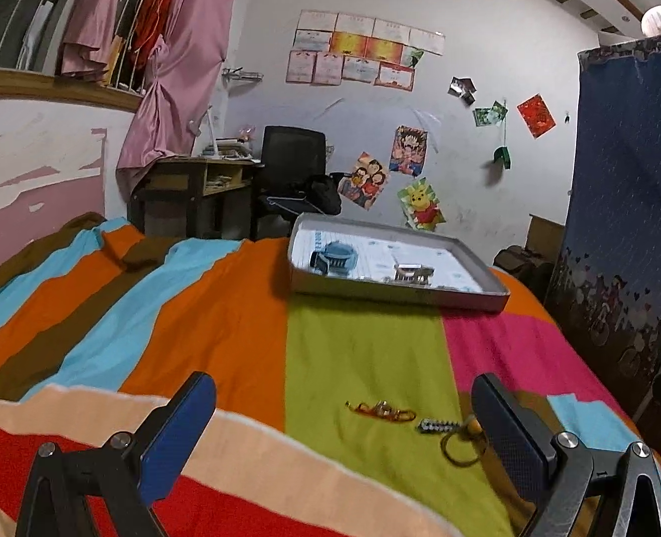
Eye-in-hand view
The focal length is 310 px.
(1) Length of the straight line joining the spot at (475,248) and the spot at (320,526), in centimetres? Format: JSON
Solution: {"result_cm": 253.0}
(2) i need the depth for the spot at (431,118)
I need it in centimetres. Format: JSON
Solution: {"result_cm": 206.7}
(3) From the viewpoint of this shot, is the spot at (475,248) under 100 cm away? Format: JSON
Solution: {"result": false}
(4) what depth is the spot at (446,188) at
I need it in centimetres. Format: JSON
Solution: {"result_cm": 223.3}
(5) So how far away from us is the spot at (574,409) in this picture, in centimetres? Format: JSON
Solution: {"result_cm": 29.2}
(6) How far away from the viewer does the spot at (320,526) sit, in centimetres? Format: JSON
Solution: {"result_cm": 17.8}
